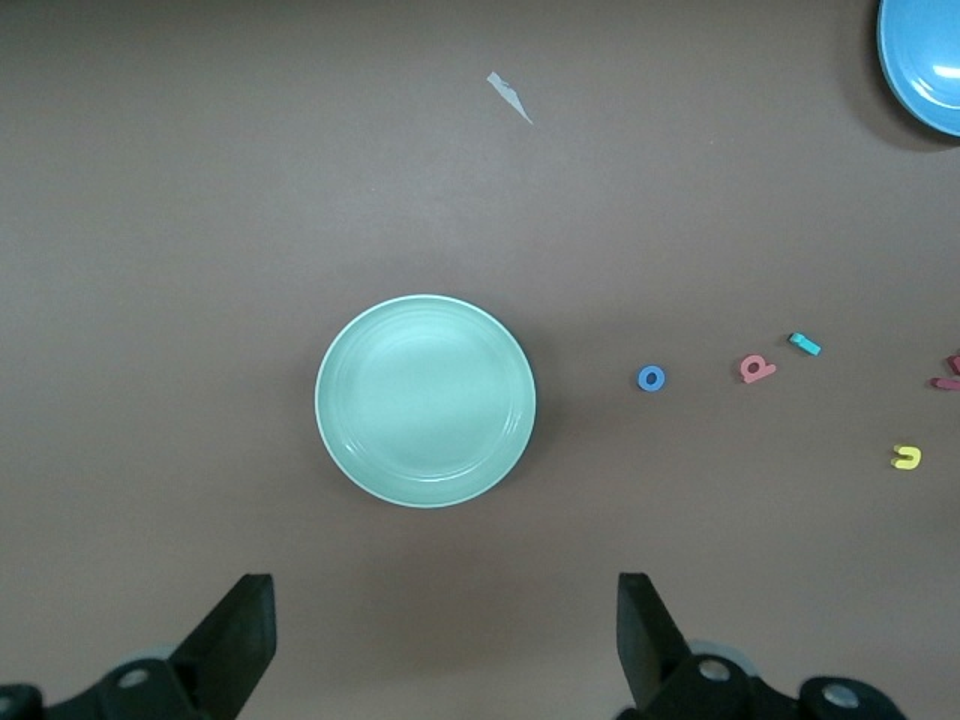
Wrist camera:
[request] How wide must the gripper open to fit around the green plate at pixel (x=425, y=383) (inches)? Answer in JSON.
[reply] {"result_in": 7.7}
[request] How far apart, point to point, are the blue plate at pixel (x=918, y=30) and the green plate at pixel (x=425, y=383) (inches)? Answer in JSON.
[reply] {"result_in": 20.8}
[request] What distance separates the blue plate at pixel (x=918, y=30) from the camera (inches)? Answer in JSON.
[reply] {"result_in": 19.6}
